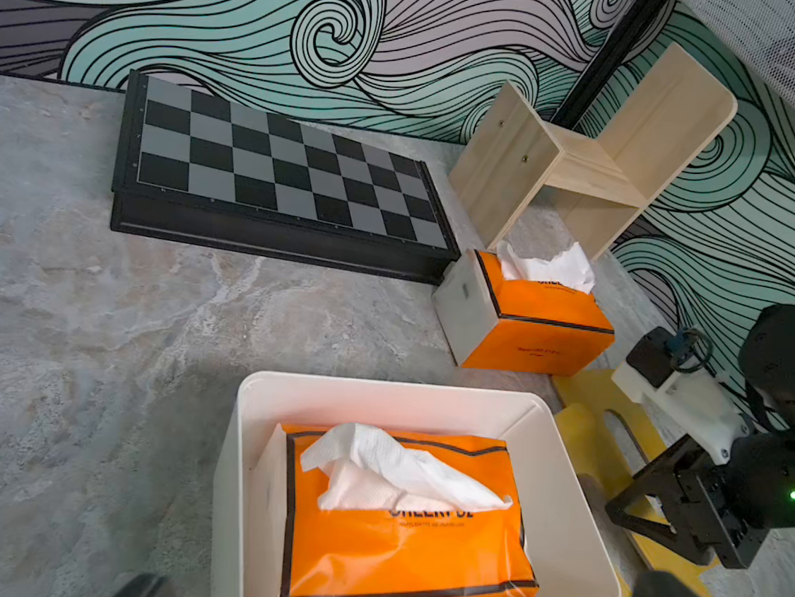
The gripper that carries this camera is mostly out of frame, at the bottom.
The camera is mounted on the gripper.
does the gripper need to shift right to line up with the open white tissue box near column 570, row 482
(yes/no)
yes
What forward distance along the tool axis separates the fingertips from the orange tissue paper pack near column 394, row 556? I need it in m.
~0.110 meters
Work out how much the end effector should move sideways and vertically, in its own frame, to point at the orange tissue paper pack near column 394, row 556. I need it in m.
left by 0.004 meters; down by 0.126 meters
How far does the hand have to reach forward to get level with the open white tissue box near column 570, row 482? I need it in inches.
~7.2 inches
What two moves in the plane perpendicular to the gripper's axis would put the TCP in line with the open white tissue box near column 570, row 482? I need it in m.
right by 0.114 meters; down by 0.147 meters
